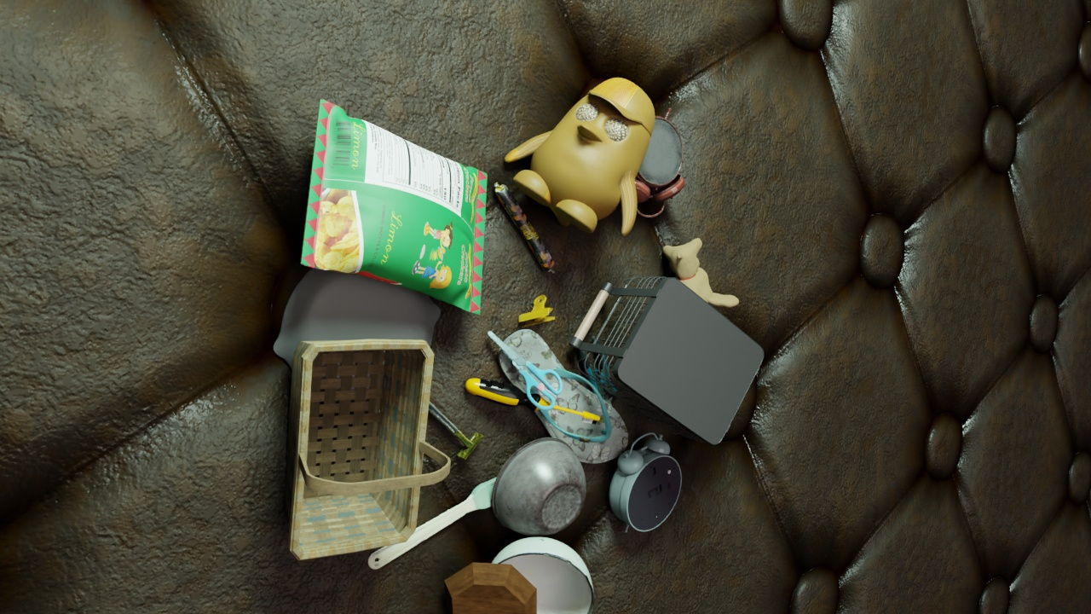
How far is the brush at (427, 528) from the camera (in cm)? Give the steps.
Edge pixels: (370, 568), (493, 489)
Real span across the view ~ 19.6 cm
Span in pixels = sqrt((493 - 370)**2 + (568 - 489)**2) = 146 px
Focal length ~ 780 px
Depth = focal length * real span / span in pixels = 780 * 19.6 / 146 = 104.7 cm
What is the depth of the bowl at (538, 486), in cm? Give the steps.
Edge pixels: (543, 437), (543, 536)
Real span across the view ~ 13.7 cm
Span in pixels = 536 - 437 = 99 px
Depth = focal length * real span / span in pixels = 780 * 13.7 / 99 = 107.9 cm
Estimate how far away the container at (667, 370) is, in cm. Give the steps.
Edge pixels: (589, 308), (747, 392)
Real span across the view ~ 26.0 cm
Span in pixels = sqrt((747 - 589)**2 + (392 - 308)**2) = 179 px
Depth = focal length * real span / span in pixels = 780 * 26.0 / 179 = 113.3 cm
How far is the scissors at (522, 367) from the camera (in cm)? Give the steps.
Edge pixels: (492, 331), (543, 413)
Real span across the view ~ 13.2 cm
Span in pixels = sqrt((543 - 492)**2 + (413 - 331)**2) = 97 px
Depth = focal length * real span / span in pixels = 780 * 13.2 / 97 = 106.1 cm
